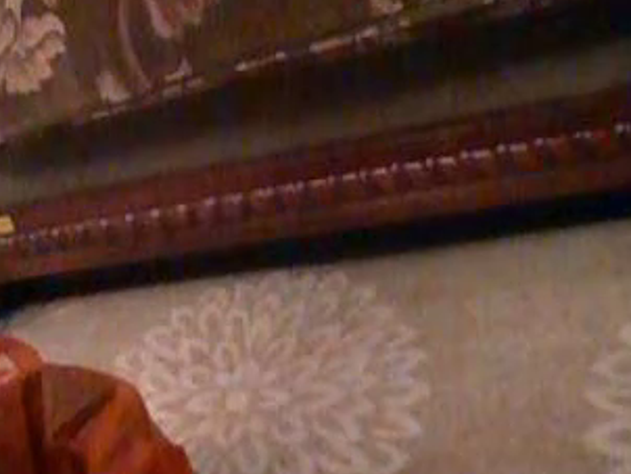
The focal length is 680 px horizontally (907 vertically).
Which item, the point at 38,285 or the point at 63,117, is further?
the point at 38,285

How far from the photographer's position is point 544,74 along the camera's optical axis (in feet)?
2.594

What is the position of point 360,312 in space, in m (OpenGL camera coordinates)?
(0.056, -0.075, -0.894)

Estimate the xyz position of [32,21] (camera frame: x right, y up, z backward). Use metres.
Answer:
(-0.324, 0.184, -0.765)

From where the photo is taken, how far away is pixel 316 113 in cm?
84.6

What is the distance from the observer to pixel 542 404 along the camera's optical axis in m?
0.714

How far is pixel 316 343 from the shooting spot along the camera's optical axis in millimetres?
867

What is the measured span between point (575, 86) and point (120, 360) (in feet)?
2.066

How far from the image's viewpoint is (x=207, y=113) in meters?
0.861

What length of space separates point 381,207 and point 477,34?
0.609ft

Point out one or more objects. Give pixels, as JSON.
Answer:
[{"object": "bagged bin", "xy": [63, 472]}]

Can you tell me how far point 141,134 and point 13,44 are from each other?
0.177 meters

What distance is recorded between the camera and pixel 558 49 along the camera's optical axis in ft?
2.555

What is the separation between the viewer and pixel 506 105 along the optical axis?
812 mm

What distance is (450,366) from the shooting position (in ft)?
2.572

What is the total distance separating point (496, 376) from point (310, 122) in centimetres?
31.4

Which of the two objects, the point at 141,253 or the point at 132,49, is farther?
the point at 141,253
